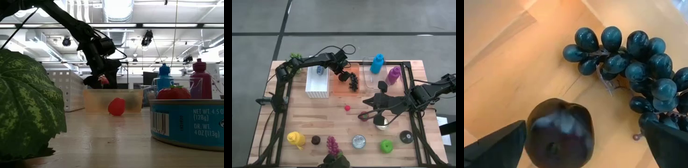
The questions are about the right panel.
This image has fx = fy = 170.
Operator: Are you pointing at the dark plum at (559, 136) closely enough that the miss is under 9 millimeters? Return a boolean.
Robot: false
